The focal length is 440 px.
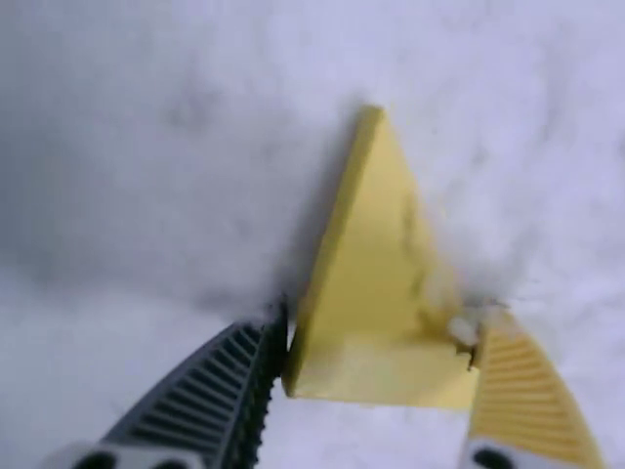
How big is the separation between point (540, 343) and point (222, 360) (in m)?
0.090

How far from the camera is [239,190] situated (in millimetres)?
106

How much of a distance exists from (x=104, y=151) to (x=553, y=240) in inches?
4.39

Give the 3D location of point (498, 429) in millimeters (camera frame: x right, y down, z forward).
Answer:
(34, 36, 82)

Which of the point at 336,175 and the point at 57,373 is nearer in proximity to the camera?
the point at 336,175

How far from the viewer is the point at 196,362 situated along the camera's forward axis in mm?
98

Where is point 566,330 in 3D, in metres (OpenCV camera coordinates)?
(0.072, 0.027, 0.125)

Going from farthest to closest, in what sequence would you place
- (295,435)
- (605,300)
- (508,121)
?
(295,435) > (605,300) > (508,121)

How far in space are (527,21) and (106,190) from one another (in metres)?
0.100

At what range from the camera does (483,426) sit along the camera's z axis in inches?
3.25

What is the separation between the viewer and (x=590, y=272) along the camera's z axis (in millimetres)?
117

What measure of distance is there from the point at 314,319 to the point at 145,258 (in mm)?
46

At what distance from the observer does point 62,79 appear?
0.310 ft

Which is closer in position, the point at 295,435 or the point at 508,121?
the point at 508,121

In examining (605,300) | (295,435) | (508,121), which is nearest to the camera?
(508,121)

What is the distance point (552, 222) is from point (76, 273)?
0.122 m

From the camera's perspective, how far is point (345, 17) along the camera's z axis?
0.294 feet

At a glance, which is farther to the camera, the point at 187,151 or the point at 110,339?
the point at 110,339

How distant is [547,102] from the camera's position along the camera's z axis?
9.8 centimetres

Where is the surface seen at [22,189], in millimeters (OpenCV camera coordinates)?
(-69, -11, 106)

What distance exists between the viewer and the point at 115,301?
120 mm

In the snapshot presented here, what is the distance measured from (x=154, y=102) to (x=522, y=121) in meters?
0.082

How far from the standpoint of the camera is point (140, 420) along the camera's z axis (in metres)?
0.084
